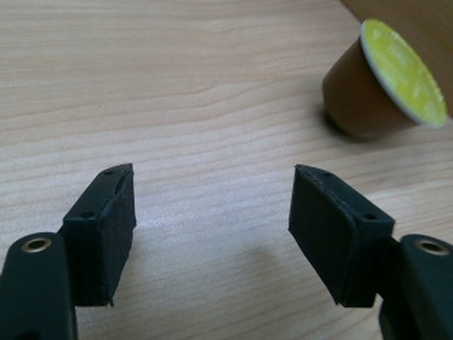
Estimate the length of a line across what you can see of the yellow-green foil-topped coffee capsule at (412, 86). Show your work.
Actual span ~ 5.4 cm
Endpoints: (364, 23), (441, 125)
Span in the image = sqrt((441 - 364)**2 + (125 - 23)**2) = 128 px
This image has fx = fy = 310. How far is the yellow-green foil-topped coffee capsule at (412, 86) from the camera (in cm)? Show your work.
Depth = focal length * actual span / span in the image = 310 * 5.4 / 128 = 13.1 cm
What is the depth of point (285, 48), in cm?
19.0
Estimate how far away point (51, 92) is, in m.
0.154
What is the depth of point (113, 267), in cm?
7.7
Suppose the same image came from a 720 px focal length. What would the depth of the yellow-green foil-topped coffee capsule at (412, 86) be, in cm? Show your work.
Depth = focal length * actual span / span in the image = 720 * 5.4 / 128 = 30.4 cm
